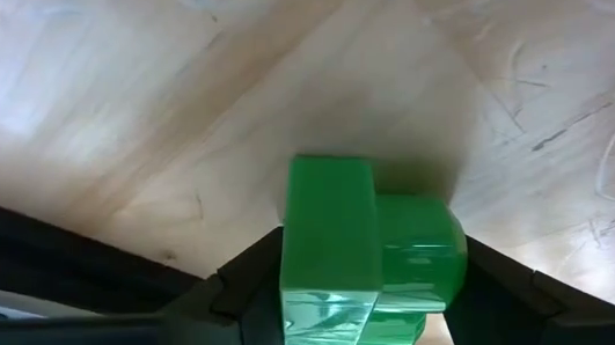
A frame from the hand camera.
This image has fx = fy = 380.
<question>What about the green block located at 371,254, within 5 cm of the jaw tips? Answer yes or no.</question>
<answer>Yes.</answer>
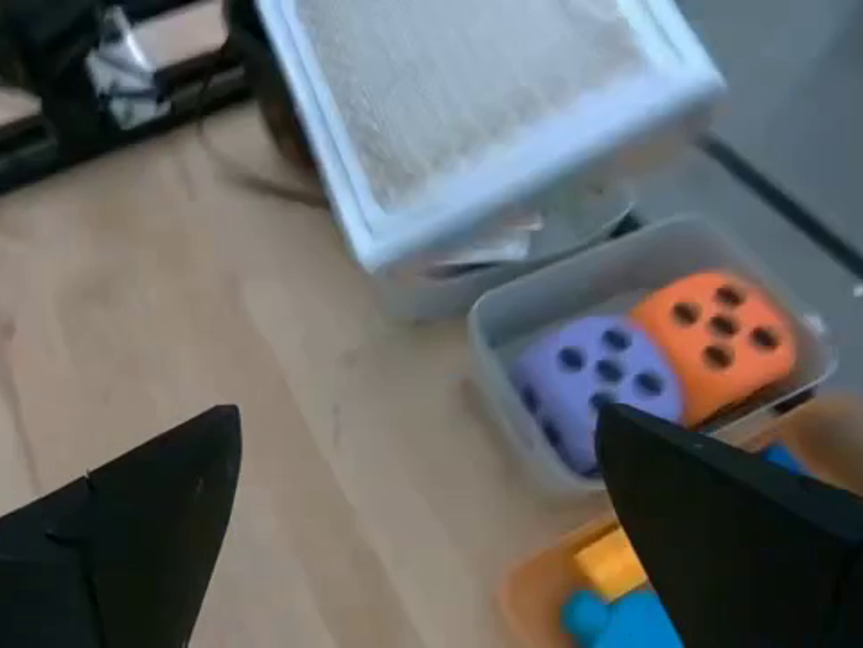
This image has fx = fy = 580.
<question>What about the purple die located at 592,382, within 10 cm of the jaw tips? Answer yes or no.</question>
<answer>No.</answer>
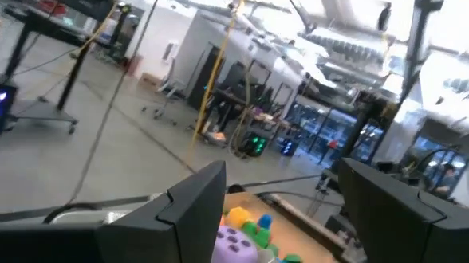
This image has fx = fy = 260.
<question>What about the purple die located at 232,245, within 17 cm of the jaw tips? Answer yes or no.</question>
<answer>No.</answer>
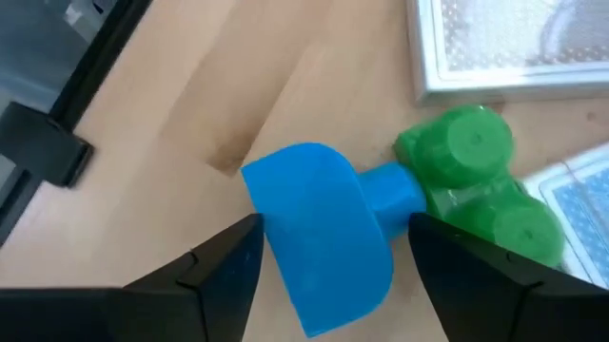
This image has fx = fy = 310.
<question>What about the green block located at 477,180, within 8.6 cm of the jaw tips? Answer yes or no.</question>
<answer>Yes.</answer>
